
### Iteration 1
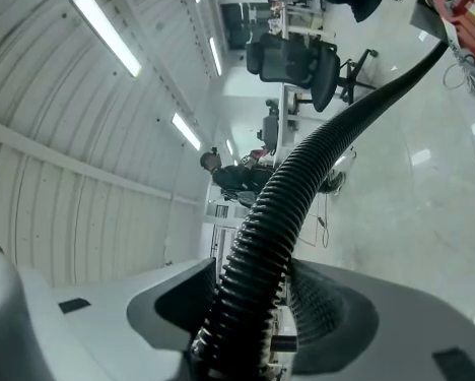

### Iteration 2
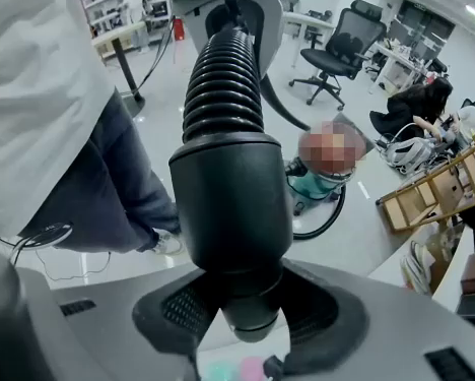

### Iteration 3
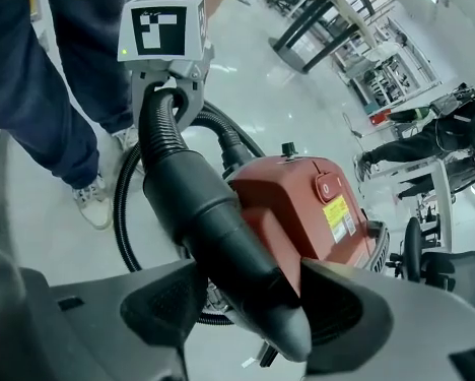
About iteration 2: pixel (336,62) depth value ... 3.3ft.
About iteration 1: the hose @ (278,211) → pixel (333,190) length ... 6.0ft.
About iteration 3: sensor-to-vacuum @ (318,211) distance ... 0.5ft.
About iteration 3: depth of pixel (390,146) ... 3.5ft.
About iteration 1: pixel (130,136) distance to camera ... 6.5ft.
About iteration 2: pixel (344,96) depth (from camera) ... 4.9ft.
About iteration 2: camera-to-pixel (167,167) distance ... 3.3ft.
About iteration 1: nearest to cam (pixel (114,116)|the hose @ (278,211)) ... The hose @ (278,211).
